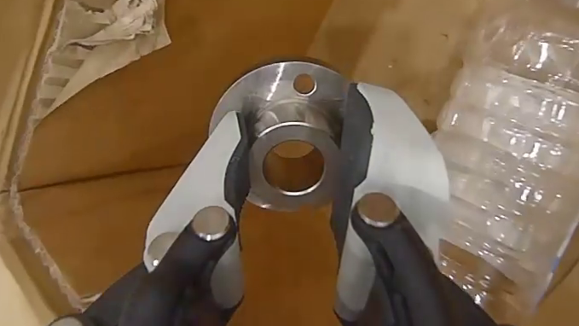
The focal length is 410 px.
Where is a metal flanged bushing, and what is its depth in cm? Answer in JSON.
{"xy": [289, 104], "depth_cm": 12.9}
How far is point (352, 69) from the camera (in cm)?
23.8
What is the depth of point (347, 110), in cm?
12.1
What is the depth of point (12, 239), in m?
0.130
